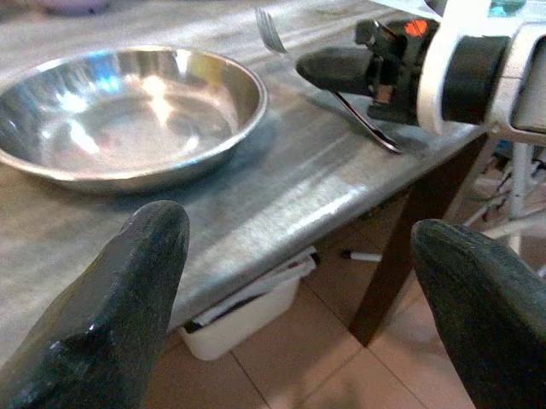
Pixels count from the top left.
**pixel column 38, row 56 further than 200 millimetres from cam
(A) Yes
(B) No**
A

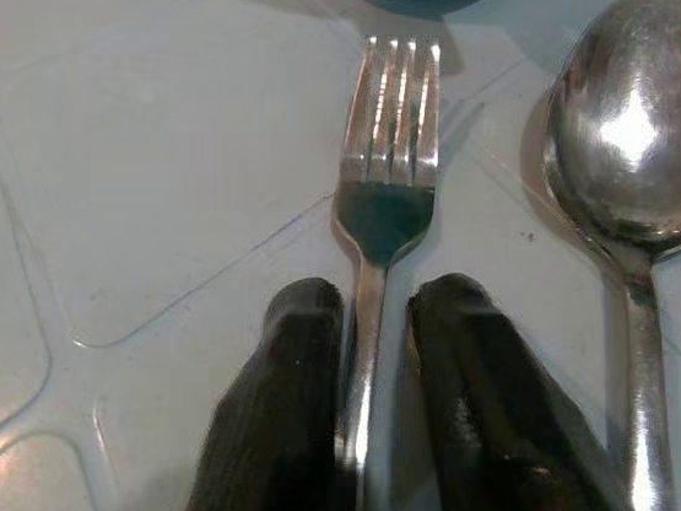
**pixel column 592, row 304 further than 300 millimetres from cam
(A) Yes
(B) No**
B

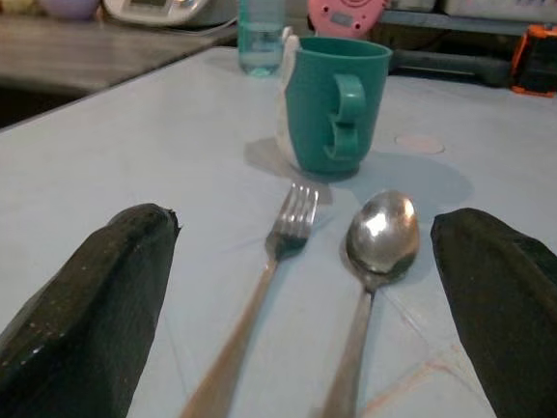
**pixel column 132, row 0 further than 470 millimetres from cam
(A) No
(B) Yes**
B

